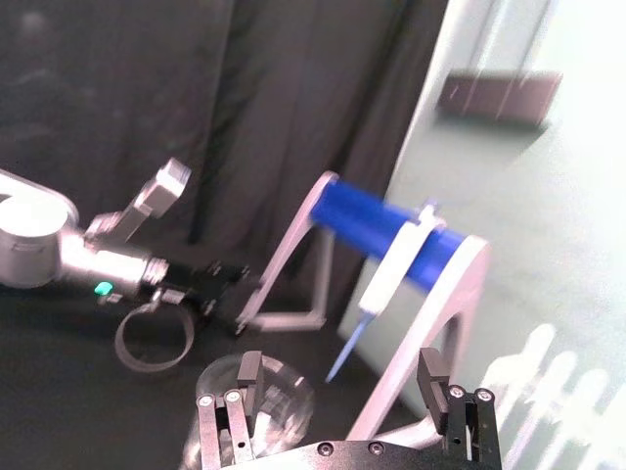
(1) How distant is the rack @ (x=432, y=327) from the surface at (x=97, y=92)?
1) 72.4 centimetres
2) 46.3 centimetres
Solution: 1)
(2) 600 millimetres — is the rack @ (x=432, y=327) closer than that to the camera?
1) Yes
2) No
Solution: 1)
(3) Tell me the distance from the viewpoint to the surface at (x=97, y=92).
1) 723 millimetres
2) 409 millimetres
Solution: 1)
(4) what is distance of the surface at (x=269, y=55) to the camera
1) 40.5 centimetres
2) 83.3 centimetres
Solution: 2)
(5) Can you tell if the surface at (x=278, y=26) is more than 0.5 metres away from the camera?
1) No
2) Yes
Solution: 2)
